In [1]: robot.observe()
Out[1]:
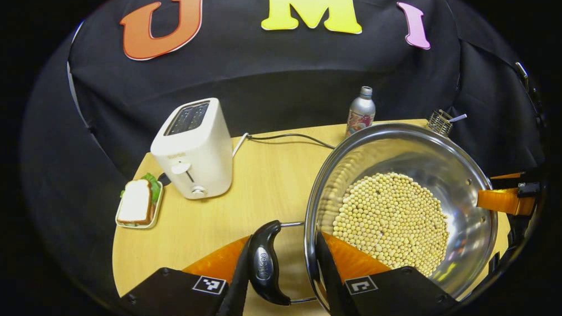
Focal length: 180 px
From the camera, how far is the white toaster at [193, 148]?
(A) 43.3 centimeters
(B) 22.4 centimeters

(B)

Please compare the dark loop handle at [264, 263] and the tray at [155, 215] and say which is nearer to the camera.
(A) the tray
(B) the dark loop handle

(B)

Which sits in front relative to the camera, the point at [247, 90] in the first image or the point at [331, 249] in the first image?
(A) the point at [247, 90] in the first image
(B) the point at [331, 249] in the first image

(B)

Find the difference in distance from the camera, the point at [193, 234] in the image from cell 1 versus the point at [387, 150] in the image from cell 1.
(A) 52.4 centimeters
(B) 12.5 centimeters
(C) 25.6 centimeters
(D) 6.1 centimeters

(D)

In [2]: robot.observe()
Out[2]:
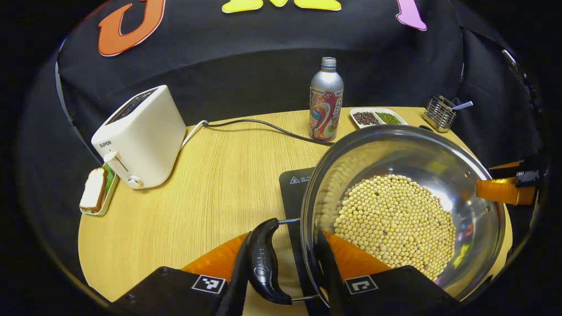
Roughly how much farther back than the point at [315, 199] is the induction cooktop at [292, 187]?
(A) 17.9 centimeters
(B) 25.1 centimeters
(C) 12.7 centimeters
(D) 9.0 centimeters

(D)

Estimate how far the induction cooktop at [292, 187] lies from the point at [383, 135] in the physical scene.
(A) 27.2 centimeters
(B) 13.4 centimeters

(B)

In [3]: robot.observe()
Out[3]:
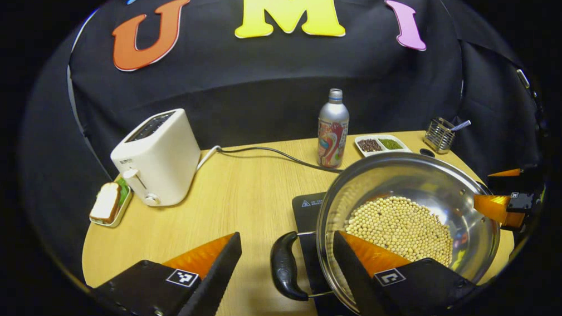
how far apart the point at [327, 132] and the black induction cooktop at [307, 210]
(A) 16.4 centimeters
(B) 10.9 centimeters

(A)

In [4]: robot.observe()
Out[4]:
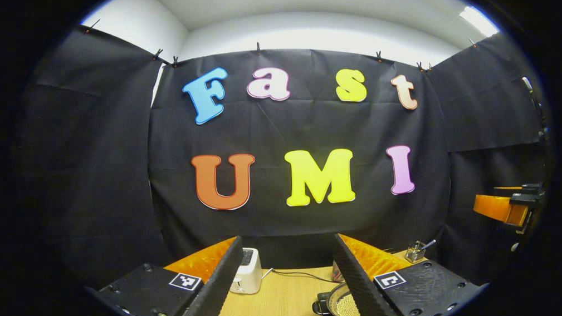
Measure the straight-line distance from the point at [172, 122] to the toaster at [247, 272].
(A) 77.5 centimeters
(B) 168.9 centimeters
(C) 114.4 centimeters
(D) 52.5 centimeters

(A)

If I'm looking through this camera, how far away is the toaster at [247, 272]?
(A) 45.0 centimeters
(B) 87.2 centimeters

(A)

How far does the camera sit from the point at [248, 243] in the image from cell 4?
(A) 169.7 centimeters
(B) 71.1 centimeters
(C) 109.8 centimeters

(B)

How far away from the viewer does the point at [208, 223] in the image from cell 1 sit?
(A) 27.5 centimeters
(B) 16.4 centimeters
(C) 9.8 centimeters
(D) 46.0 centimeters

(A)

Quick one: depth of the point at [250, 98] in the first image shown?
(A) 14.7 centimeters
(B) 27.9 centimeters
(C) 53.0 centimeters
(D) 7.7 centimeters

(C)

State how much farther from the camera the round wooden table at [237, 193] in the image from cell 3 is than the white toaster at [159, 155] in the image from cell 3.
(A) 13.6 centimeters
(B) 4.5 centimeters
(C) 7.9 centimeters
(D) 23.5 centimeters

(C)

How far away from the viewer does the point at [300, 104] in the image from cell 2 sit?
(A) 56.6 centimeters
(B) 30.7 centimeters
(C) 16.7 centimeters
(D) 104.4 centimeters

(A)

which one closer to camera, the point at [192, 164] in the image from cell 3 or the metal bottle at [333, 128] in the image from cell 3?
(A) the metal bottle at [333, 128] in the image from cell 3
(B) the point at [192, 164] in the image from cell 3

(A)

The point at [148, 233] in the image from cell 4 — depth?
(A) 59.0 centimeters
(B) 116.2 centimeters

(A)

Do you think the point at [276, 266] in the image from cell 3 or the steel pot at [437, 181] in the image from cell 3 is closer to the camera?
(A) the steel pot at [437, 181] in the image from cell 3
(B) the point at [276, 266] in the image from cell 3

(B)

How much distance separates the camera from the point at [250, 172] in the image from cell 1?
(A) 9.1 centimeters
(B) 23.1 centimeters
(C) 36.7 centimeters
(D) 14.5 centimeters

(C)

